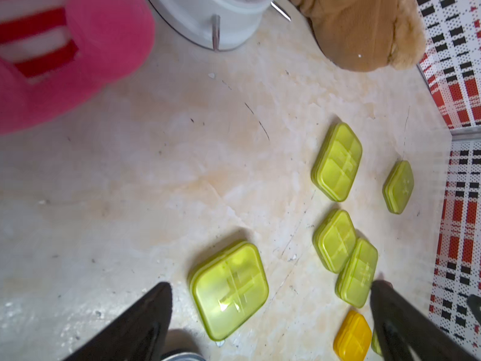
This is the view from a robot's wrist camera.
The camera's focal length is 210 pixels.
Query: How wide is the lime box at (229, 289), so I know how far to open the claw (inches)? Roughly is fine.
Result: 3
